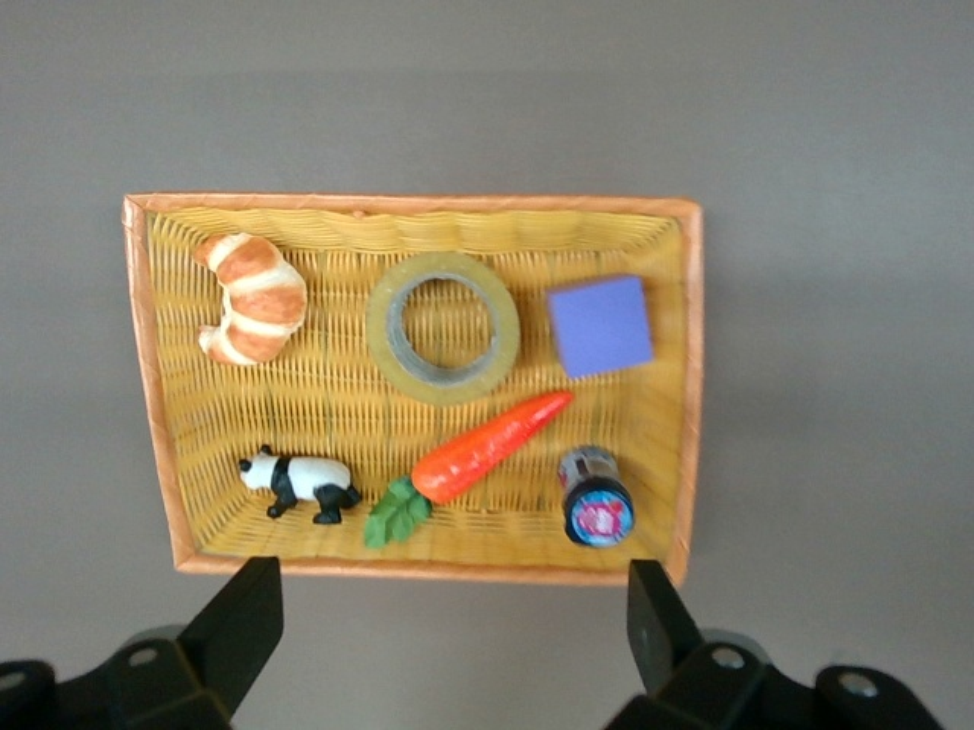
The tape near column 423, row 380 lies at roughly 43.3 cm from the camera.
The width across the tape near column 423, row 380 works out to 10.9 cm.
